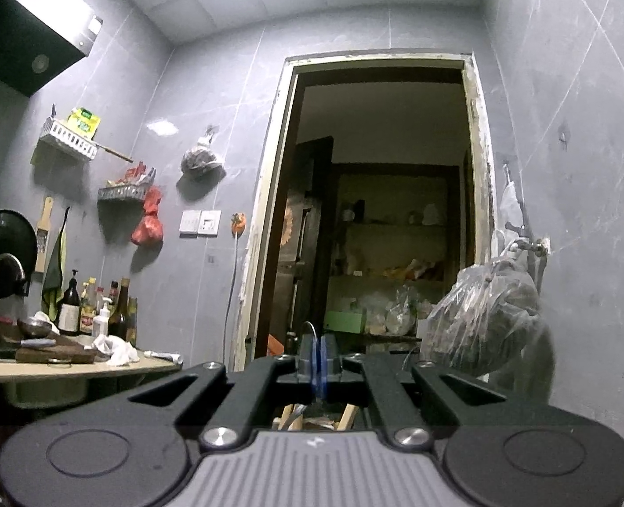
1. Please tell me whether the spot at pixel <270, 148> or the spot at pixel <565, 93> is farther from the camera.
spot at pixel <270, 148>
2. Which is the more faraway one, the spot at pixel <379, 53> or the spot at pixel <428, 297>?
spot at pixel <428, 297>
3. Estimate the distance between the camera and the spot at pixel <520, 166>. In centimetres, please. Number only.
84
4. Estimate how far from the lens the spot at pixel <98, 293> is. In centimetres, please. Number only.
114
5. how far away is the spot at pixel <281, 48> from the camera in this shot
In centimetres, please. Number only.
124
